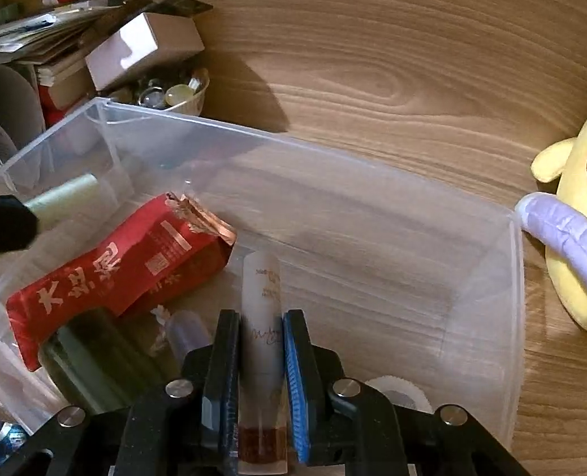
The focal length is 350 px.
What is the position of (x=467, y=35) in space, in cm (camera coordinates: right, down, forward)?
(13.0, -14.5, 19.9)

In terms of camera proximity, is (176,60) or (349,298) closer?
(349,298)

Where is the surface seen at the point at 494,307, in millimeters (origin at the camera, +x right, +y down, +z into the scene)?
(82, 28, 123)

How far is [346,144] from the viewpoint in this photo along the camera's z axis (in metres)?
0.298

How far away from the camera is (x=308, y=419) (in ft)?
0.236

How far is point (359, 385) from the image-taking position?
0.081m

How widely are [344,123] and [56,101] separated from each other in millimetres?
247

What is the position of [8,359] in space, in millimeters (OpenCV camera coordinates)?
(-164, 73, 143)

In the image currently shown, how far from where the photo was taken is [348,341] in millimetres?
176

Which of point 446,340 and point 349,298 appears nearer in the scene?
point 446,340

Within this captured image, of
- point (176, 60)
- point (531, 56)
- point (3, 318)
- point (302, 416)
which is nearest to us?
point (302, 416)

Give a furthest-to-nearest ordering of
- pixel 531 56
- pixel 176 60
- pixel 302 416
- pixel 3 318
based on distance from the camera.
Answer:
1. pixel 176 60
2. pixel 531 56
3. pixel 3 318
4. pixel 302 416

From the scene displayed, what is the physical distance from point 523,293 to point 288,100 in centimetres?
24.4

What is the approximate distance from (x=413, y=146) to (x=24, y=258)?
0.305 meters

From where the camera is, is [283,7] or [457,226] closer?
[457,226]

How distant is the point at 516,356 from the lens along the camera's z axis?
3.62 inches

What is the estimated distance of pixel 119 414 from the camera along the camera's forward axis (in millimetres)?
69

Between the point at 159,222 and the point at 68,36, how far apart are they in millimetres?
180

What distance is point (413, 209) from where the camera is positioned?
160 millimetres

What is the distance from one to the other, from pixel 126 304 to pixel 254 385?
9.1 cm

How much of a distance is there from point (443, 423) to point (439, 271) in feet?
0.411

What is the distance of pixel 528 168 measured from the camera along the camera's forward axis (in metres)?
0.250

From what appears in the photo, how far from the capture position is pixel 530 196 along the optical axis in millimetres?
196
